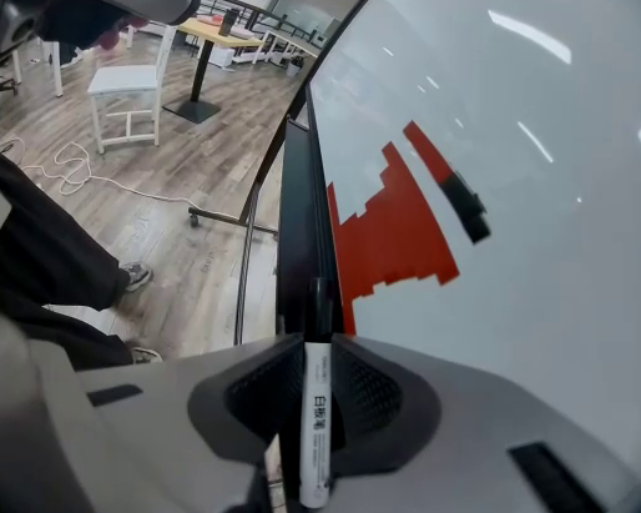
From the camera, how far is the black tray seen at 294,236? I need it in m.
From the lens, the black tray seen at 294,236 is about 0.163 m away.
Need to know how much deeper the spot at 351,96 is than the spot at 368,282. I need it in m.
The depth of the spot at 351,96 exceeds that of the spot at 368,282 by 0.066 m.
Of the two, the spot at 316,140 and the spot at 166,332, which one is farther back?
Comparing the spot at 166,332 and the spot at 316,140, the more distant object is the spot at 166,332.
